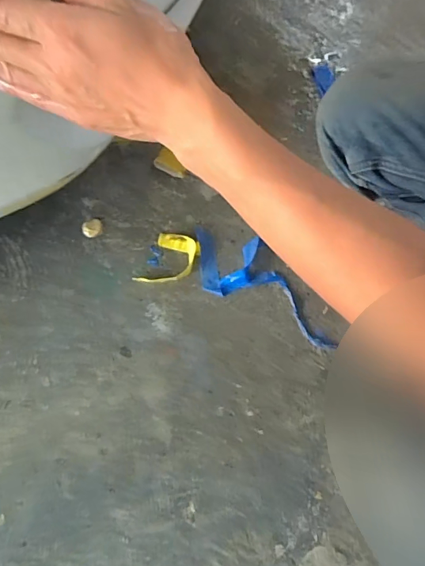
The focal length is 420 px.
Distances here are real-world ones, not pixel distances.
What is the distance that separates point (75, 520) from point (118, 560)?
2.92 inches

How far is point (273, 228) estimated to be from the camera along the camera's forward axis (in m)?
0.258

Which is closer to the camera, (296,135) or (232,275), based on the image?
(232,275)

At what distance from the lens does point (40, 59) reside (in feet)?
0.822

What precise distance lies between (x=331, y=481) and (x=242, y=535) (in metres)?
0.137

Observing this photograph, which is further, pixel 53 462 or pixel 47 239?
pixel 47 239

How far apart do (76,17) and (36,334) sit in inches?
19.45

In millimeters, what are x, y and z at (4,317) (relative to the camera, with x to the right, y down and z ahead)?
(-314, 52, 642)

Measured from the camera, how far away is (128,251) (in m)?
0.673

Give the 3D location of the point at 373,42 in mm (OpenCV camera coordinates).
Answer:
(296, -443, 781)

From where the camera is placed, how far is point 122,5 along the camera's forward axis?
244mm

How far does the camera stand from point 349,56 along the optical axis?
769 mm

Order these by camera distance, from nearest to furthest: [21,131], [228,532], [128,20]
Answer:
[128,20] → [21,131] → [228,532]

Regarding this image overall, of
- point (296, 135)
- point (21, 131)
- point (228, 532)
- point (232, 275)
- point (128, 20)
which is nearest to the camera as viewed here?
point (128, 20)

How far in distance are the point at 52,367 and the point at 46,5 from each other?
489mm

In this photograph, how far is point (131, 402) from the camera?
1.979ft

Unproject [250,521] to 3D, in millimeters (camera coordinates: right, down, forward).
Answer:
(50, 310, 550)

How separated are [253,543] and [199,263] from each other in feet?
1.285

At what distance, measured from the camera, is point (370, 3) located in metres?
0.812

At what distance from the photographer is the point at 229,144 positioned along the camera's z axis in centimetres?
24.9

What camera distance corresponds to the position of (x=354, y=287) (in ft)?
0.741

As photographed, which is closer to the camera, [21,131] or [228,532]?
[21,131]

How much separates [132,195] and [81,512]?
472 mm
